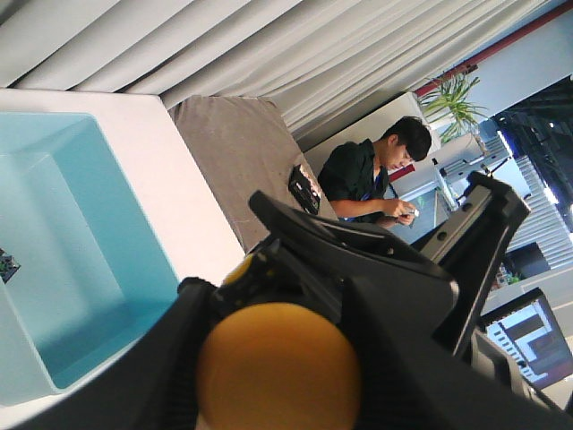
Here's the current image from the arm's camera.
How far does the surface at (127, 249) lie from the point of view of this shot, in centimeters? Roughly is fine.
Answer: Roughly 66 cm from the viewpoint.
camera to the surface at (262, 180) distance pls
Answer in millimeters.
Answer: About 1293 mm.
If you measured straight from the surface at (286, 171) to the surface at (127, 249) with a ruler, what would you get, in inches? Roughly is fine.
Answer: About 35 in apart.
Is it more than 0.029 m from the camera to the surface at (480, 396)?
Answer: Yes.
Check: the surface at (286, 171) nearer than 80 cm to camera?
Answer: No.
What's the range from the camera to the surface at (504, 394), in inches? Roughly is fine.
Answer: Somewhere near 3 in.
